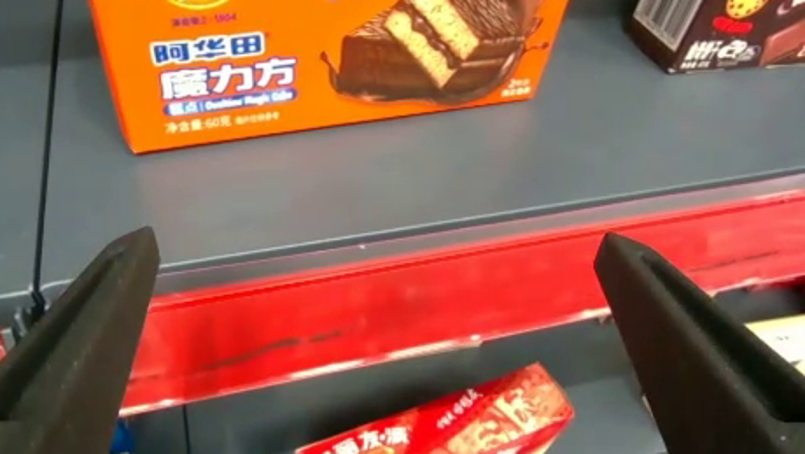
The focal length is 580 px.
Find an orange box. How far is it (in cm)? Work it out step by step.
Pixel: (326, 39)
Opposite edges: (102, 52), (548, 52)
Size in pixels = 548 - 102 = 446 px
Physical size ≈ 17.7 cm
Depth = focal length * physical size / size in pixels = 580 * 17.7 / 446 = 23.0 cm
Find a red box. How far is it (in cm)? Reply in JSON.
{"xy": [440, 451], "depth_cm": 47.1}
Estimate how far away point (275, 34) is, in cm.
20.5
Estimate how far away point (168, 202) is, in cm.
21.3
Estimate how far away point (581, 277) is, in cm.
23.2
